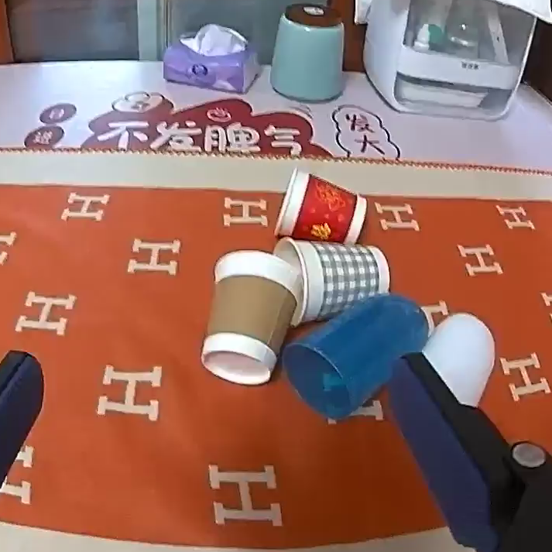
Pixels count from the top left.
Question: If a sonar at the camera pinged, whose echo would come back last, the red cup at (317,210) or the translucent blue cup at (335,367)?
A. the translucent blue cup B. the red cup
Answer: B

Question: Which would a lidar pulse from the camera bounce back from later: the red cup at (317,210) or the translucent blue cup at (335,367)?
A. the red cup B. the translucent blue cup
Answer: A

